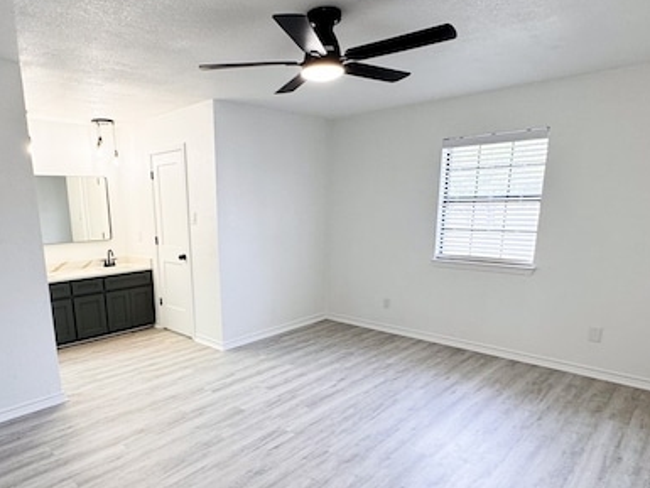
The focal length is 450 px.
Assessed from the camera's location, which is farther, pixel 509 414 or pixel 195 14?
pixel 509 414

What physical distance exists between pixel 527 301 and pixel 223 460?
318cm

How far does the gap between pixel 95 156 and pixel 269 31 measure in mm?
3474

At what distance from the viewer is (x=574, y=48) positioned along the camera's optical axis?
11.2ft

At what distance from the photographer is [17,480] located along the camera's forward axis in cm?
212

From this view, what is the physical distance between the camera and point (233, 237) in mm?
4553

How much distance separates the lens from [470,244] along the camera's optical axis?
477 centimetres

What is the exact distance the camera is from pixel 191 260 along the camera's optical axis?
469cm

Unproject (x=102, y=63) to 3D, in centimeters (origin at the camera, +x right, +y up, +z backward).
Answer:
(-155, 122, -301)

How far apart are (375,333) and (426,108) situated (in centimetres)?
243

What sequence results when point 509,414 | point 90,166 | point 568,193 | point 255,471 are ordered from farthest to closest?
point 90,166
point 568,193
point 509,414
point 255,471

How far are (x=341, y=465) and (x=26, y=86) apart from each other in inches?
145

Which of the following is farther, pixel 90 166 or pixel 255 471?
pixel 90 166

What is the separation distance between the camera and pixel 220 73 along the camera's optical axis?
3.43m

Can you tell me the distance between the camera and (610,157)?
402 centimetres

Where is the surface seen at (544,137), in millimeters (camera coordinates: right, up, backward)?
(1788, 851, -4295)

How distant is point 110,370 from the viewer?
377cm

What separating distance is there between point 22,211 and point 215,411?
196 cm

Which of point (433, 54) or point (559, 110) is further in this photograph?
point (559, 110)

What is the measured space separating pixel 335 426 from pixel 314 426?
138mm

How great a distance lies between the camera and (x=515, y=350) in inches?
177

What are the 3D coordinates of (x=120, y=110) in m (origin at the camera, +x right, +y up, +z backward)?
(-2.12, 1.34, -4.47)

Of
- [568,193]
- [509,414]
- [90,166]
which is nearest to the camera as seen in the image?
[509,414]
